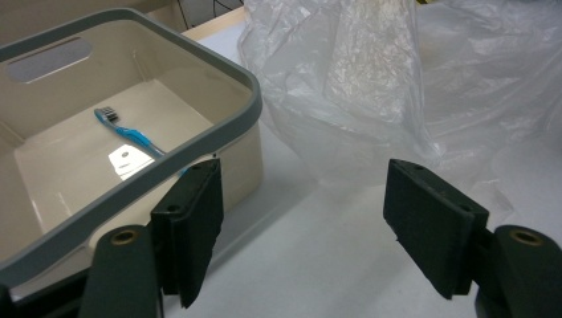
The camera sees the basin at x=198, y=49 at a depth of 24 cm.
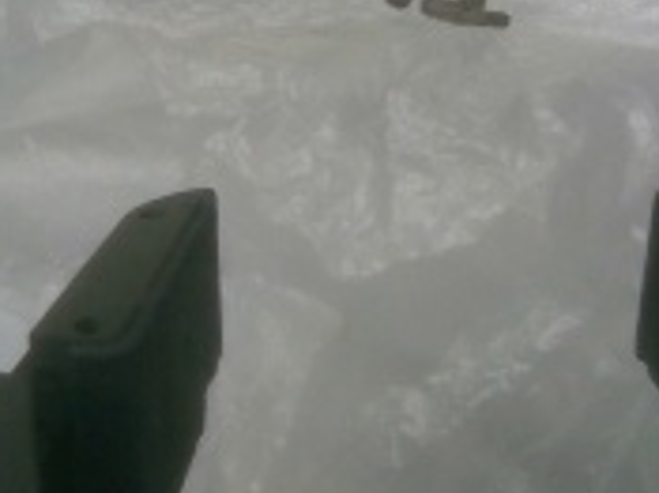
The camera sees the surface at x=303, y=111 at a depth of 18 cm.
